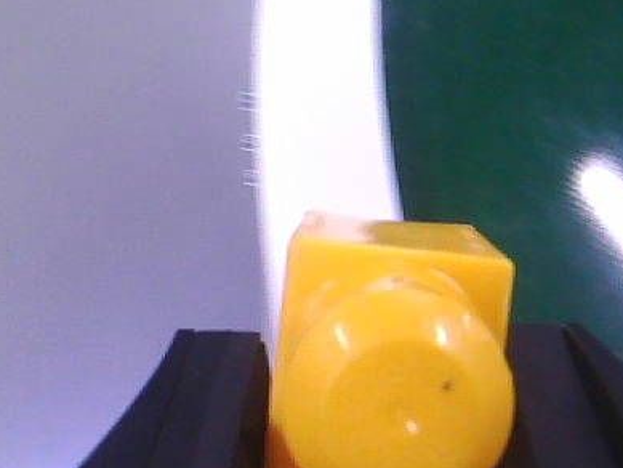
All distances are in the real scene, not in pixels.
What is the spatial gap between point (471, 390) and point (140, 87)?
1296 millimetres

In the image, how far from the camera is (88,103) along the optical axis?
1318 millimetres

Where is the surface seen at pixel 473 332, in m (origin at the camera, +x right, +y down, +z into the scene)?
(0.020, 0.012, 0.099)

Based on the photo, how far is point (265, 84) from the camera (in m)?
0.45

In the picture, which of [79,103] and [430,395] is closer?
[430,395]

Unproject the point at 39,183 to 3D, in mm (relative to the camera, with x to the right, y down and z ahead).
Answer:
(-424, -81, 1285)

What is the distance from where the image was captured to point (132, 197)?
4.186 feet

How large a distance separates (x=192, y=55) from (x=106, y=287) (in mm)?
408

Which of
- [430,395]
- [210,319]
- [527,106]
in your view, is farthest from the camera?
[210,319]

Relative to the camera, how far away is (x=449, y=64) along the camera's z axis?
44.9 cm

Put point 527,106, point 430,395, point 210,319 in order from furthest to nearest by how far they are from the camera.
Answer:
1. point 210,319
2. point 527,106
3. point 430,395

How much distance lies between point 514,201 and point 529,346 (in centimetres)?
31.9

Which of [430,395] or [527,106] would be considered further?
[527,106]

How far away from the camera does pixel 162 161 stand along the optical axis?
4.242 ft

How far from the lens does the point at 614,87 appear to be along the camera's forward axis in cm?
44.7

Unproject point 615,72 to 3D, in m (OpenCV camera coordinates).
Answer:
(0.179, -0.094, 0.450)

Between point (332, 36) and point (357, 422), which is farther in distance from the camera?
point (332, 36)

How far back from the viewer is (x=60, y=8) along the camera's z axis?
1355 millimetres

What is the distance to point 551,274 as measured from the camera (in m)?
0.40

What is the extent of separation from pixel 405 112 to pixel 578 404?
0.35 meters

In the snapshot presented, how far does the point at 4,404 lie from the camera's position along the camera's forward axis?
3.965ft

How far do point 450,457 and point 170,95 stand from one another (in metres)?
1.28

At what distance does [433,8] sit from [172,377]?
0.40m
